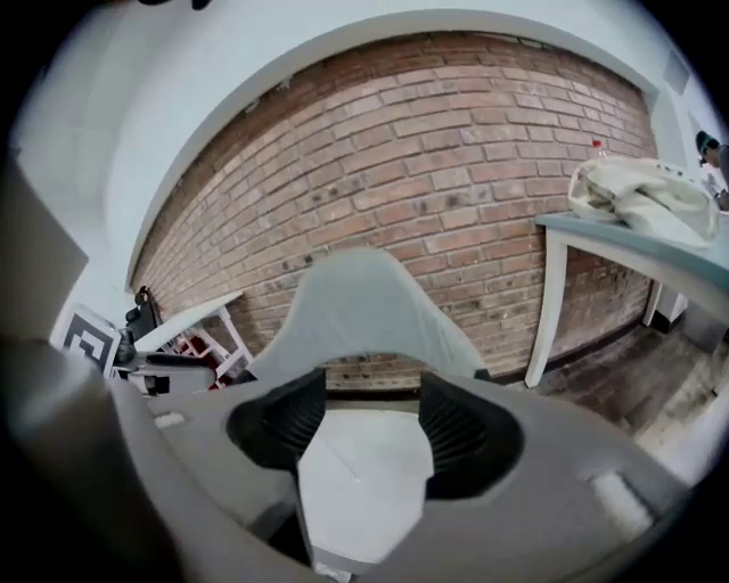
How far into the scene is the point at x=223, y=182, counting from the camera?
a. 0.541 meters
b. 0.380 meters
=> a. 0.541 meters
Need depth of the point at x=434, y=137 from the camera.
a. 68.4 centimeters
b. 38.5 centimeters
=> b. 38.5 centimeters
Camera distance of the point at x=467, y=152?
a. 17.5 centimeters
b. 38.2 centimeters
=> b. 38.2 centimeters
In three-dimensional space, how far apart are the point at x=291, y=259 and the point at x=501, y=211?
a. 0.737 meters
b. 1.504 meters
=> a. 0.737 meters
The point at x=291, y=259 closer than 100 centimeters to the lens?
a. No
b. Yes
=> b. Yes
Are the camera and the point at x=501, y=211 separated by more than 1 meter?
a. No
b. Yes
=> a. No
